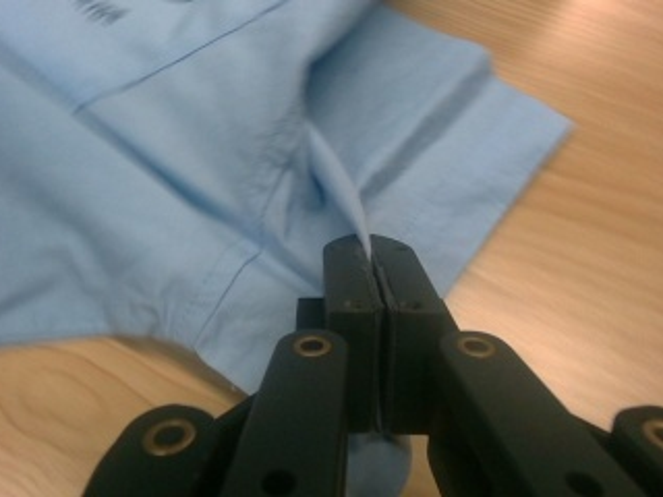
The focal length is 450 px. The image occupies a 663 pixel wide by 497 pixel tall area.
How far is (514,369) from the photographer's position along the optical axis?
6.5 centimetres

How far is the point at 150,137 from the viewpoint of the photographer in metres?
0.136

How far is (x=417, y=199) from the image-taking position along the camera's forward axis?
0.130 m

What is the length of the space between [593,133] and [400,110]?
67 mm

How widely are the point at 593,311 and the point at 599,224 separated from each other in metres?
0.028

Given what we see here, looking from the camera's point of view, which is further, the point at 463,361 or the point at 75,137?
the point at 75,137

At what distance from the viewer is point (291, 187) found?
0.128 metres

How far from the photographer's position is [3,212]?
12.4 centimetres

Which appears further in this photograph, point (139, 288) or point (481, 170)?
point (481, 170)

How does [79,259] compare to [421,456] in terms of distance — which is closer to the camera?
[421,456]

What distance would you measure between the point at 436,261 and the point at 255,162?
5.9 cm

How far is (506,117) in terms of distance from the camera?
0.491 ft

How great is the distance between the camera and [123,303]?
0.110m

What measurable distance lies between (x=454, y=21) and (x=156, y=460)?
6.87 inches

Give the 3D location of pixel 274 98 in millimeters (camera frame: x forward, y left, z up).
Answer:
(139, 18, 47)

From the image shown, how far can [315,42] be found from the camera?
0.149 meters

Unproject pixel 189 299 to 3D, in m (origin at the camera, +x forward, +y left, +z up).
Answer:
(0.106, 0.034, -0.012)

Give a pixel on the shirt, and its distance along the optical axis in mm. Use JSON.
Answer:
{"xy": [94, 208], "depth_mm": 121}
